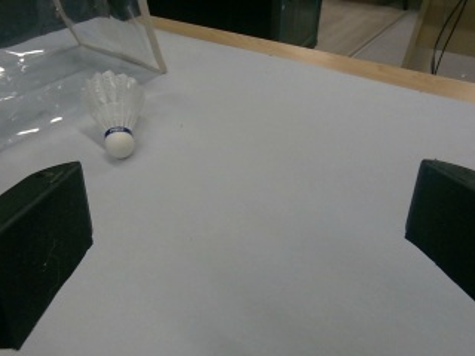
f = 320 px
Question: How far should the jaws open to grab the white feathered shuttlecock? Measure in mm. A rough figure will do. Spell it out.
Answer: Forty-three millimetres.

Question: What depth does the camera see the white feathered shuttlecock at? Measure in mm. A rough figure will do. Spell it out.
Answer: Three hundred six millimetres.

